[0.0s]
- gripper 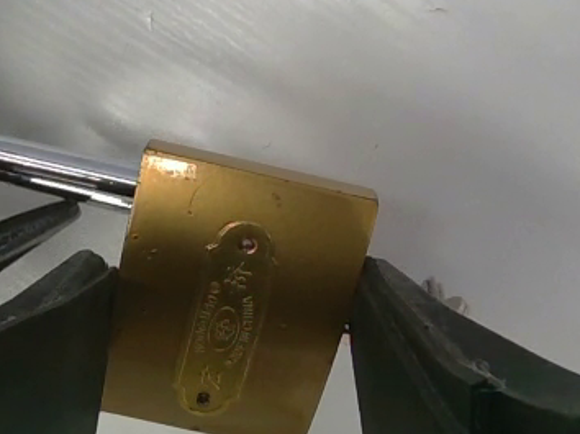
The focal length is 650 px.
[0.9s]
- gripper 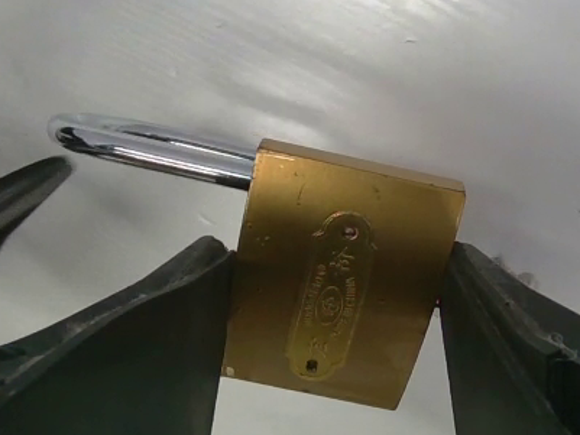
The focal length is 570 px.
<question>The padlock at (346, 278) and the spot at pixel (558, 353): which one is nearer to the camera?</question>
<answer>The spot at pixel (558, 353)</answer>
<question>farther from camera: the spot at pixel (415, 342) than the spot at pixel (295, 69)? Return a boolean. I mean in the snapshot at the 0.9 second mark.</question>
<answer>False</answer>
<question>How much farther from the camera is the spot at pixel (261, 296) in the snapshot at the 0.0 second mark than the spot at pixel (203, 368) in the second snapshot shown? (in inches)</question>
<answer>0.9 inches</answer>
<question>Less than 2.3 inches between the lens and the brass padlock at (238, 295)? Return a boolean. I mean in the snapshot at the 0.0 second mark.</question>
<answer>False</answer>
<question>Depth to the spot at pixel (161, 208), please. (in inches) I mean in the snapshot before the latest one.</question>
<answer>5.2 inches</answer>
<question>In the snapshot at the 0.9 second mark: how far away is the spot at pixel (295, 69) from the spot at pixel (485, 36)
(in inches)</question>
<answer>2.8 inches</answer>
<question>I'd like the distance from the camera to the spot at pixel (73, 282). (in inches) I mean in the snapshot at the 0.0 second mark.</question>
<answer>4.5 inches</answer>
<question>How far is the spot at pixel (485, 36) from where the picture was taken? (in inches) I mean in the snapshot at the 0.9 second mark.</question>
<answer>7.7 inches</answer>
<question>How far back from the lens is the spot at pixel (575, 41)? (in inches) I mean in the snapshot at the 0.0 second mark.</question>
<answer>7.9 inches</answer>
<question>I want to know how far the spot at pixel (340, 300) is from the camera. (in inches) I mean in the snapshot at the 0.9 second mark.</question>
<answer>5.6 inches</answer>
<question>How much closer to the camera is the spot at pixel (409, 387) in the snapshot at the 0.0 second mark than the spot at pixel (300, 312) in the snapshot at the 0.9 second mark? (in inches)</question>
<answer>1.8 inches</answer>
